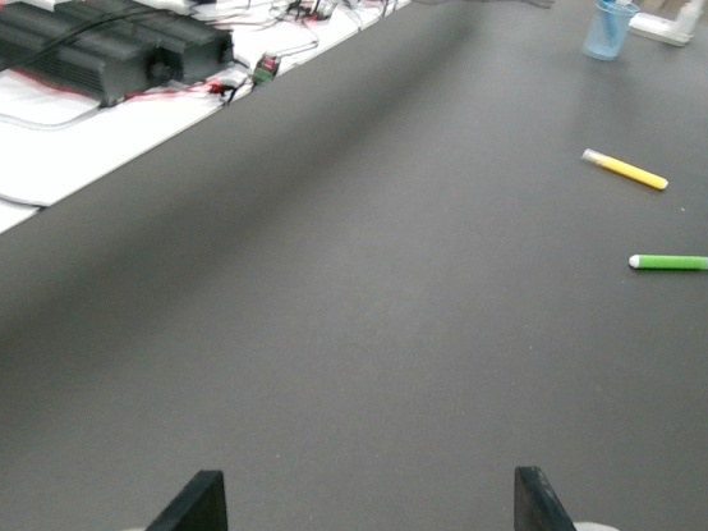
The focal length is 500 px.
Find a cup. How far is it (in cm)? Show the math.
Position in the image: (616, 22)
Opposite edges: (591, 23), (625, 34)
Size in pixels = √((625 − 591)² + (34 − 23)²) = 36 px
True size ≈ 8.1 cm
Distance from the camera = focal length × true size / size in pixels = 500 × 8.1 / 36 = 112.5 cm
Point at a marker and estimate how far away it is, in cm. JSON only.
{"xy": [593, 156], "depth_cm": 77.4}
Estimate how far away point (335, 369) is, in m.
0.435
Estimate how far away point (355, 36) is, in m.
1.002
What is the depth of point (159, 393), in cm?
39.3
